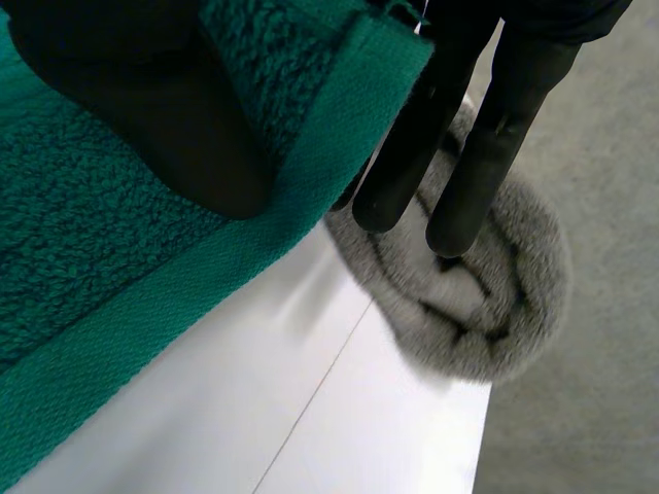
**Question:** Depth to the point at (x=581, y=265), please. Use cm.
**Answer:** 62.5 centimeters.

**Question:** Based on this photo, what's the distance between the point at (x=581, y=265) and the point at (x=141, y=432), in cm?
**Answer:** 67.4 centimeters.

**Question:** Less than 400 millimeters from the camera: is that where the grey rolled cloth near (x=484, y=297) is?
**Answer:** Yes.

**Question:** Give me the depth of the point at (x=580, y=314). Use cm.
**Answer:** 66.6 centimeters.

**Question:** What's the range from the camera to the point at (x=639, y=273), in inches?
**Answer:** 23.3 inches.

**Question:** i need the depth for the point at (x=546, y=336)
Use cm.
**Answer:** 20.1 centimeters.

